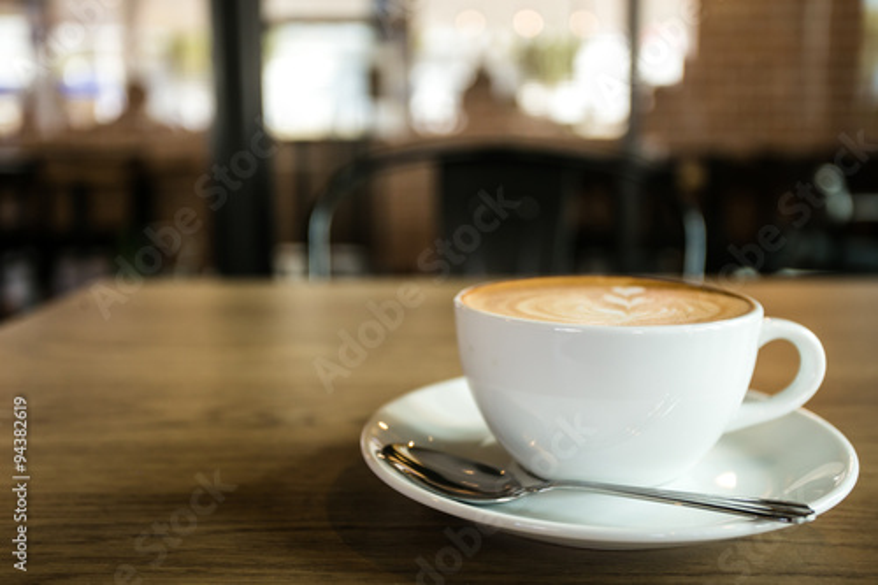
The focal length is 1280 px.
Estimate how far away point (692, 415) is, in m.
0.433
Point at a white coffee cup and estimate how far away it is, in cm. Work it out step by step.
Location: (620, 375)
Endpoints: (466, 375), (820, 378)
Apparent size = sqrt((820 - 466)^2 + (378 - 375)^2) = 354 px
Real size: about 12.0 cm
Distance from the camera = focal length * real size / apparent size = 1280 * 12.0 / 354 = 43.4 cm
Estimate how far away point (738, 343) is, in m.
0.436
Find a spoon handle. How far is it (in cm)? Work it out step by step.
Location: (696, 499)
Endpoints: (527, 489), (812, 513)
Apparent size = sqrt((812 - 527)^2 + (513 - 489)^2) = 286 px
Real size: about 8.8 cm
Distance from the camera = focal length * real size / apparent size = 1280 * 8.8 / 286 = 39.4 cm
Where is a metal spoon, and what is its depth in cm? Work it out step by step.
Location: (510, 485)
Endpoints: (380, 454), (812, 513)
Apparent size = sqrt((812 - 380)^2 + (513 - 454)^2) = 436 px
Real size: about 14.4 cm
Distance from the camera = focal length * real size / apparent size = 1280 * 14.4 / 436 = 42.3 cm
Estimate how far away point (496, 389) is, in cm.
45.1
